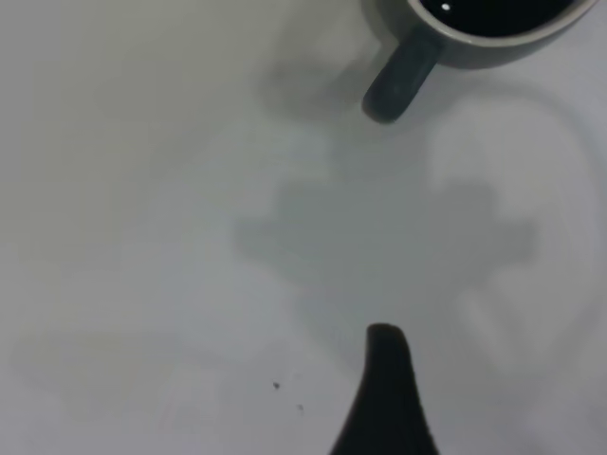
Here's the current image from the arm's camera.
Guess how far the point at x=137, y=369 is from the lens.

Estimated at 362mm.

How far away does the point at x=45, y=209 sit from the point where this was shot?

Looks like 345mm.

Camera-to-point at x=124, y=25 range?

It's about 314mm away.

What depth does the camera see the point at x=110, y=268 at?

The depth is 348mm.

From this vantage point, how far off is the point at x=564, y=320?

About 317mm.

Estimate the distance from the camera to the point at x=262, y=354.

I'd estimate 348mm.

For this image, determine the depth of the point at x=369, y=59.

Its depth is about 300mm.

